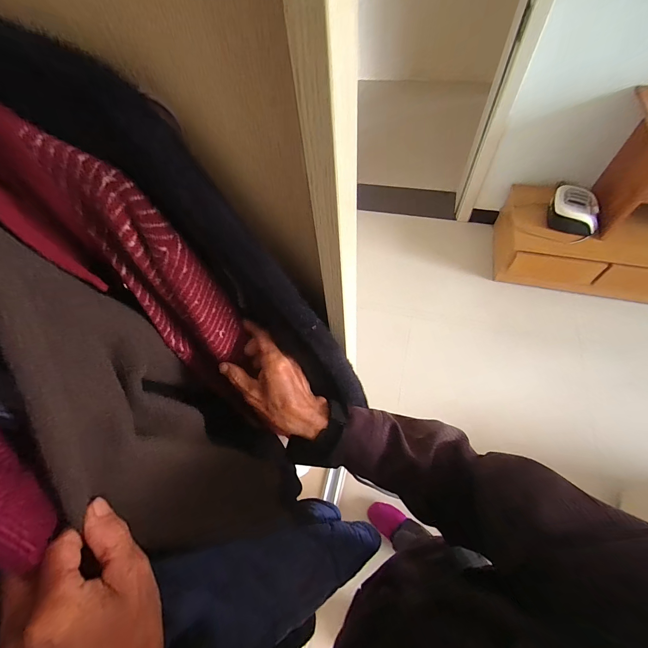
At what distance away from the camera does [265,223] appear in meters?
0.272

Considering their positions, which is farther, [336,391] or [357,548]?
[357,548]

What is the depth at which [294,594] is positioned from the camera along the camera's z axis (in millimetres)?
357

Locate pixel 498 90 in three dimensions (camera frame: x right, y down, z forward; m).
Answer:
(0.750, -1.000, 1.300)

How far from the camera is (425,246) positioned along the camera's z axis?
2.004 m

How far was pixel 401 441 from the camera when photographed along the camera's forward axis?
348 millimetres

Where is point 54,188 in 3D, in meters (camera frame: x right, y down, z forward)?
(-0.200, -0.100, 0.225)

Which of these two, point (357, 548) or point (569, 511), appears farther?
point (357, 548)

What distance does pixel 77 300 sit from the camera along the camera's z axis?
247mm

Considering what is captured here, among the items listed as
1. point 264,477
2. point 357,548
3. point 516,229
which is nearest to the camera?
point 264,477

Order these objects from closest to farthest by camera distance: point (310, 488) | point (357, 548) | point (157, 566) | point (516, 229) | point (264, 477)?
point (157, 566) → point (264, 477) → point (357, 548) → point (310, 488) → point (516, 229)

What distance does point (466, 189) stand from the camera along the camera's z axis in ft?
5.551

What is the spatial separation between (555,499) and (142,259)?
1.395 feet

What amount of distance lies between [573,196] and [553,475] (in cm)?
146.7

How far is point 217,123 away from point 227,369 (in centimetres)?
24.4

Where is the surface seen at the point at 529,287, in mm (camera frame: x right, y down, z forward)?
(1060, -190, 1563)

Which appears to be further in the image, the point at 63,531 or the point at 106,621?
the point at 63,531

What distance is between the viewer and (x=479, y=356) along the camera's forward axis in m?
1.717

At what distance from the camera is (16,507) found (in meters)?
0.185

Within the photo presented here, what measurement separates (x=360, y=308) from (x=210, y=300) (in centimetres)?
157.4

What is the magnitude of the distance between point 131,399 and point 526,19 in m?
1.663

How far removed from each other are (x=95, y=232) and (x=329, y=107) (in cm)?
22.7

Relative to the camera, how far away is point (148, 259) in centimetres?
26.0
